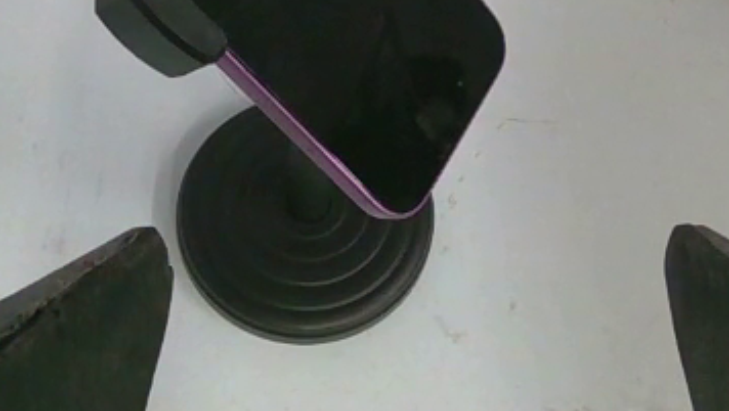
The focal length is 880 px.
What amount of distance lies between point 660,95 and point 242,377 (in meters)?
0.247

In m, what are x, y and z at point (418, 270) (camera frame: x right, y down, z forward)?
(0.025, 0.028, 0.391)

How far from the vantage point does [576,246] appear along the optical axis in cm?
40.9

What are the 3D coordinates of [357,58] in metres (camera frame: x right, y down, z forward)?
(-0.002, -0.037, 0.219)

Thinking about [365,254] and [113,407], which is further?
[365,254]

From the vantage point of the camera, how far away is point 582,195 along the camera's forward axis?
1.368ft

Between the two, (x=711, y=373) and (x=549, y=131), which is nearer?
(x=711, y=373)

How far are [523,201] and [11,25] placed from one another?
0.836 feet

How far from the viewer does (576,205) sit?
0.415 m

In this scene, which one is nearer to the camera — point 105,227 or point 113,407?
point 113,407

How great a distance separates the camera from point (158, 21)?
186mm

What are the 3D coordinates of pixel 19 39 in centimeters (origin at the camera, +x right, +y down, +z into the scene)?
(-16.1, -7.8, 41.7)

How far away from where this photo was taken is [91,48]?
1.375 ft

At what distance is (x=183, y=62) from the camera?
0.196 metres

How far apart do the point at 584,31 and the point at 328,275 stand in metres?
0.190

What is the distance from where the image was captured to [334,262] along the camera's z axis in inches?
14.99

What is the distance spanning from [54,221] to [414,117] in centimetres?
21.9

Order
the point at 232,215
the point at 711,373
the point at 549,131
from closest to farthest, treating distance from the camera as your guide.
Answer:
1. the point at 711,373
2. the point at 232,215
3. the point at 549,131

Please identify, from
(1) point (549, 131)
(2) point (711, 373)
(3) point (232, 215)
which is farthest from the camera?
(1) point (549, 131)

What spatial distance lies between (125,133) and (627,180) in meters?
0.238

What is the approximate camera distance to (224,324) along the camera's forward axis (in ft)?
1.255

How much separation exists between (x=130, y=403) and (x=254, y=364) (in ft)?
0.805

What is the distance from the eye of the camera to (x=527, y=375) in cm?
38.7
